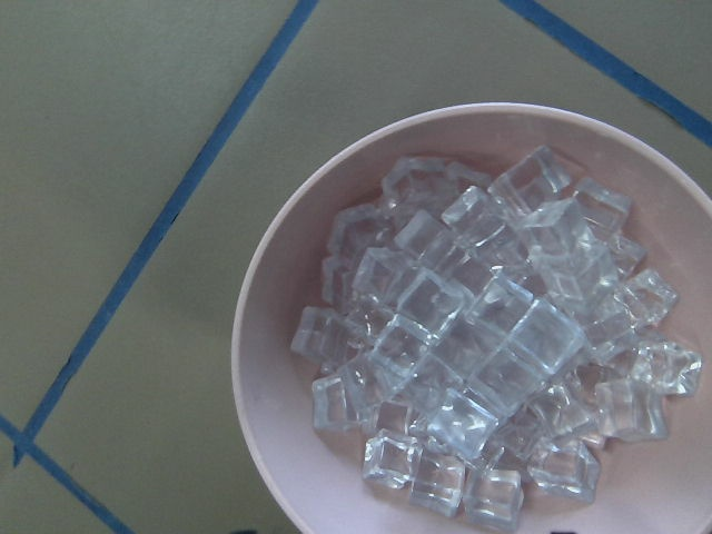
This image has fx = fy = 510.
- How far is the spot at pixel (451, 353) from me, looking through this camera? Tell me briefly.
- In this image, the depth of the spot at pixel (451, 353) is roughly 0.236 metres.
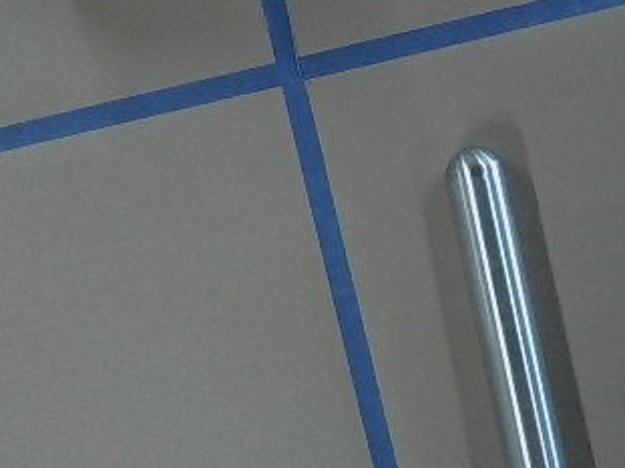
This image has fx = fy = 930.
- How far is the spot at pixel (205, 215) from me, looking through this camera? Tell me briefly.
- In this image, the depth of the spot at pixel (205, 215) is roughly 0.393 metres.
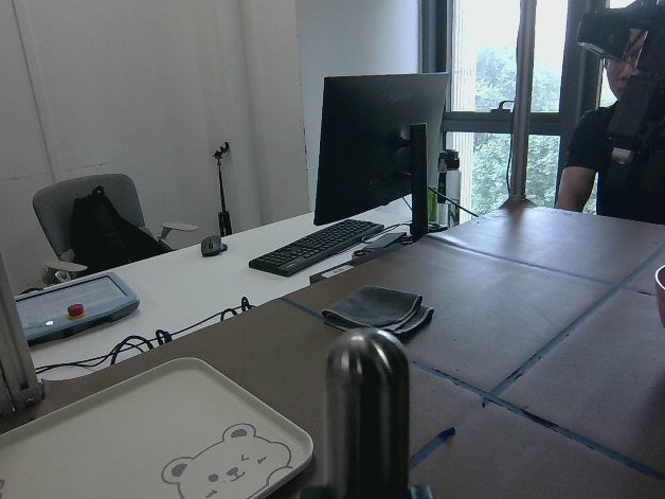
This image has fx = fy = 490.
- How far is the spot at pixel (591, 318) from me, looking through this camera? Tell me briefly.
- In this image, the depth of the spot at pixel (591, 318) is roughly 0.711 metres.
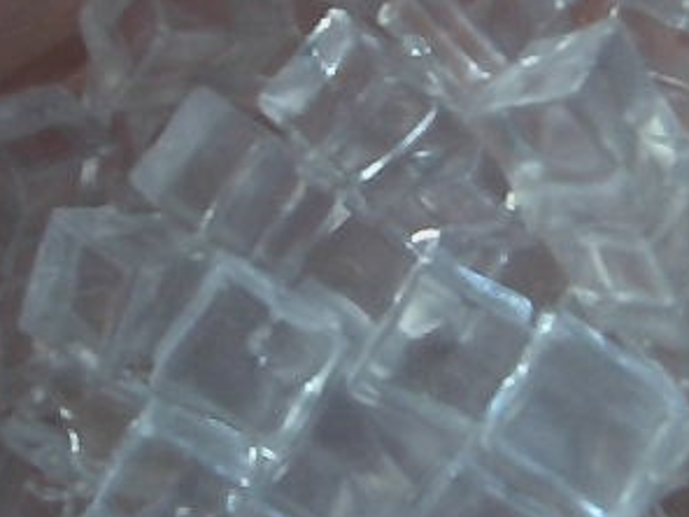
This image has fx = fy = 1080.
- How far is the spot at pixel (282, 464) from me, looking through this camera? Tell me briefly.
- In this image, the depth of the spot at pixel (282, 464) is roughly 0.171 metres.
